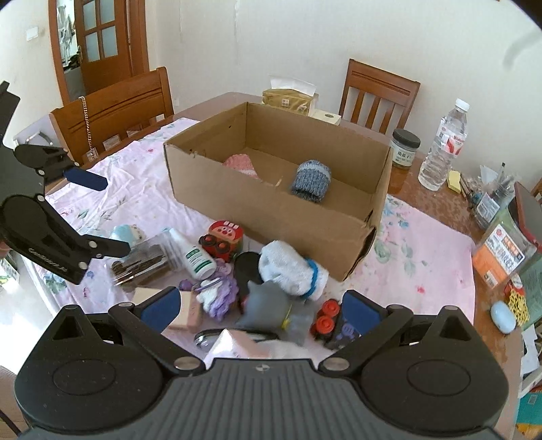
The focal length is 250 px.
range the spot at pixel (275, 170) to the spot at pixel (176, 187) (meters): 0.19
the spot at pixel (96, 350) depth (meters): 0.05
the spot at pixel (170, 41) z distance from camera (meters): 1.44
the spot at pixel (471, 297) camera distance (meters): 0.29
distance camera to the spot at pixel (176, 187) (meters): 0.36
